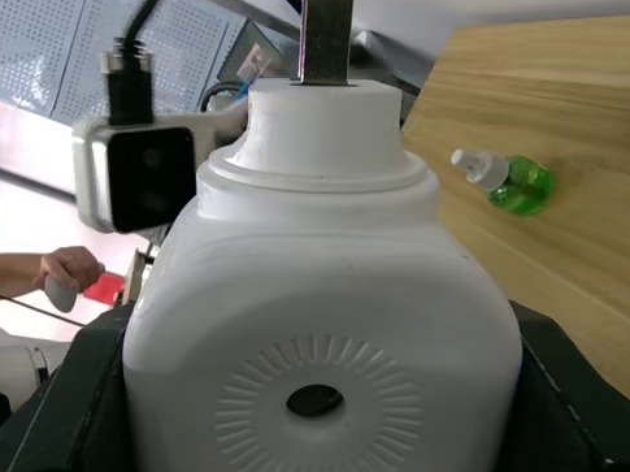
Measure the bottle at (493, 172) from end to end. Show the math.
Real size: about 8.4 cm
Endpoints: (453, 153), (546, 199)
Size in pixels = sqrt((546 - 453)^2 + (199 - 153)^2) = 104 px
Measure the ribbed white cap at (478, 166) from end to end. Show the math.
Real size: about 4.3 cm
Endpoints: (453, 153), (504, 179)
Size in pixels = sqrt((504 - 453)^2 + (179 - 153)^2) = 57 px
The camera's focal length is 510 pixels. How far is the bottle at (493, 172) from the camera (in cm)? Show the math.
Depth = focal length * real size / size in pixels = 510 * 8.4 / 104 = 41.2 cm
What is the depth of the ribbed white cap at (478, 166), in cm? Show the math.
Depth = focal length * real size / size in pixels = 510 * 4.3 / 57 = 38.5 cm
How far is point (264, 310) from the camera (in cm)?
6.5
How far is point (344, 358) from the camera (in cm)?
6.9
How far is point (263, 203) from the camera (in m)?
0.07
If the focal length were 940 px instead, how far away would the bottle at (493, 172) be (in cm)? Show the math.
Depth = focal length * real size / size in pixels = 940 * 8.4 / 104 = 75.9 cm
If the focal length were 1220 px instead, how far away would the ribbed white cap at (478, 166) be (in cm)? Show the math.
Depth = focal length * real size / size in pixels = 1220 * 4.3 / 57 = 92.0 cm
